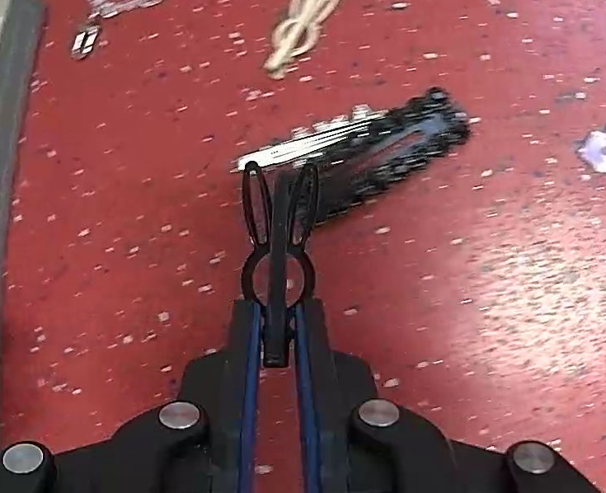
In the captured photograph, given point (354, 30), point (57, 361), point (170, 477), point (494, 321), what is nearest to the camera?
point (170, 477)

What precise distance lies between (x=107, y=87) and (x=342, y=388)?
0.731 feet

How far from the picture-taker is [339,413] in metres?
0.08

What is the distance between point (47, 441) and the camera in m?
0.24

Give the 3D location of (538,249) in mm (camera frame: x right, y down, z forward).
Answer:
(97, 3, 193)

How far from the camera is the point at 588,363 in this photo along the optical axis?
7.27 inches

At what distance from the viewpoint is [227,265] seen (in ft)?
0.73

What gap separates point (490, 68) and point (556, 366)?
0.13 m

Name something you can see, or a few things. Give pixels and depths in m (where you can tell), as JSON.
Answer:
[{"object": "black rabbit-ear hair clip", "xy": [276, 230]}, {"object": "black beaded barrette", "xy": [367, 147], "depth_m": 0.206}, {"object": "red table", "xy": [534, 287], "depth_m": 0.192}]

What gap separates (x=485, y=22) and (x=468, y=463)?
0.20 metres

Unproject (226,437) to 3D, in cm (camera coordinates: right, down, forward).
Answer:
(-1.1, 3.0, 7.4)

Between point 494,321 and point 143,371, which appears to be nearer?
point 494,321

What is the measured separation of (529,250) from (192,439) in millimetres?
166

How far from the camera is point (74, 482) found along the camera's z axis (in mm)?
64

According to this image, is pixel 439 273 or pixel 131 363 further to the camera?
pixel 131 363

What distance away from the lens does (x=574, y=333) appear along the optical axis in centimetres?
18.7

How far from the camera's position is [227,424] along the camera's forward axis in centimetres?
7.7

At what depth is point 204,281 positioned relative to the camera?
0.742 feet
